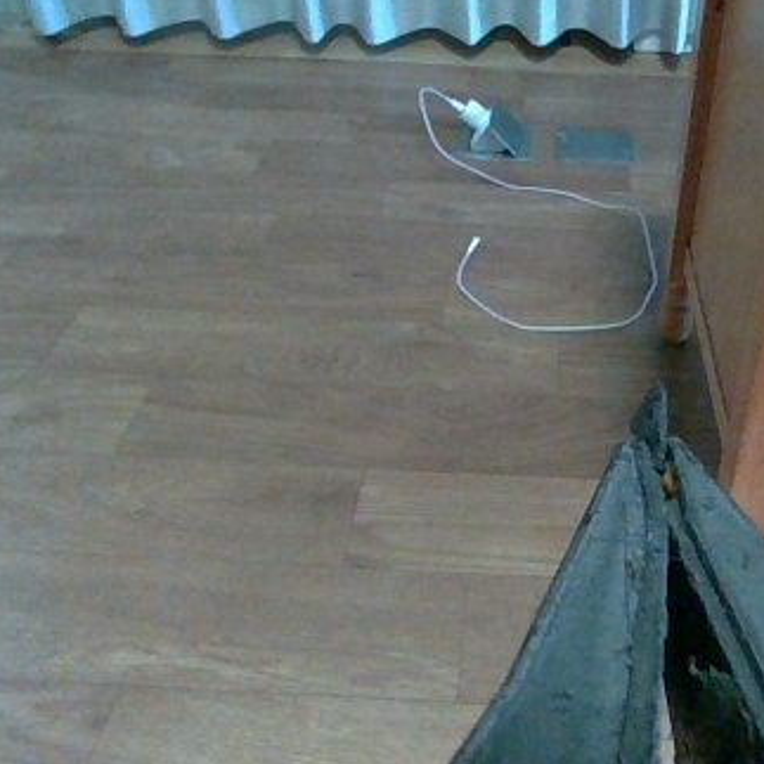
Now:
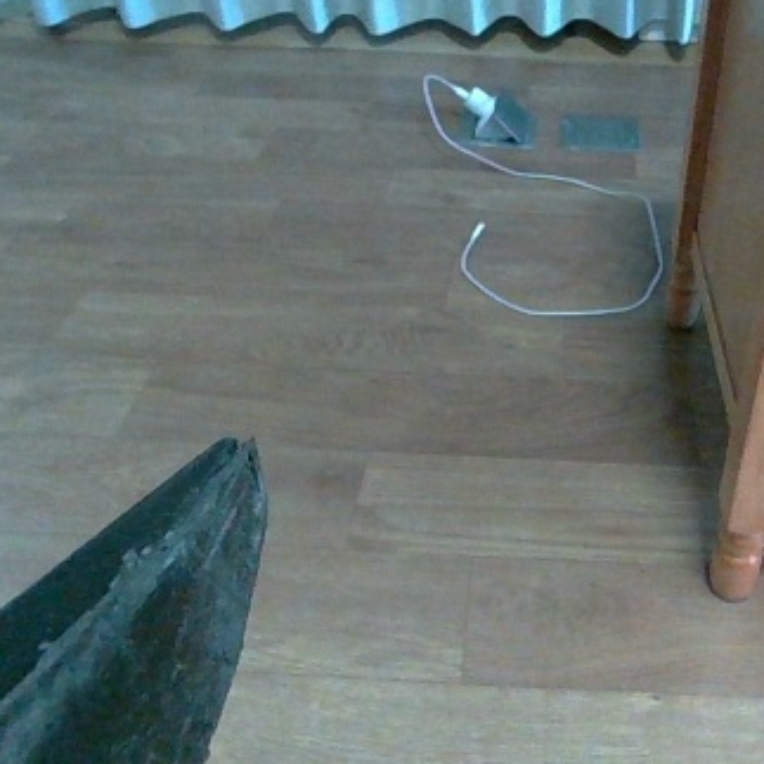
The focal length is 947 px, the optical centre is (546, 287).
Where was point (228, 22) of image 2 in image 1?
[226, 31]
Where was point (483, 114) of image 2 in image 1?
[479, 126]
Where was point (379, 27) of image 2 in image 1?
[376, 36]
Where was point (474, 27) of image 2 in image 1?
[470, 36]
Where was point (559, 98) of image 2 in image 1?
[554, 110]
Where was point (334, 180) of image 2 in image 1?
[330, 193]
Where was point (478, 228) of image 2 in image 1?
[474, 242]
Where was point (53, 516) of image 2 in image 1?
[51, 534]
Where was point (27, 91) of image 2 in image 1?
[24, 102]
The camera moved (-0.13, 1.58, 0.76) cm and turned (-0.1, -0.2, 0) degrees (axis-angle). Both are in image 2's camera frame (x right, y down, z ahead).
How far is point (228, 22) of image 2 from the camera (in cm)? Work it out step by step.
In image 1: (226, 31)
Lens distortion: small
With the camera's turn undone = (226, 31) rotated by (0.1, 0.2, 0) degrees = (230, 30)
Shift in y = 30 - 22 = 8 px, too small to triangulate
Depth ≈ 168.5 cm
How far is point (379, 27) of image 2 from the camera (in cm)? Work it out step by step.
In image 1: (376, 36)
Lens distortion: small
With the camera's turn undone = (376, 36) rotated by (0.1, 0.2, 0) degrees = (379, 34)
Shift in y = 34 - 27 = 7 px, too small to triangulate
Depth ≈ 165.2 cm
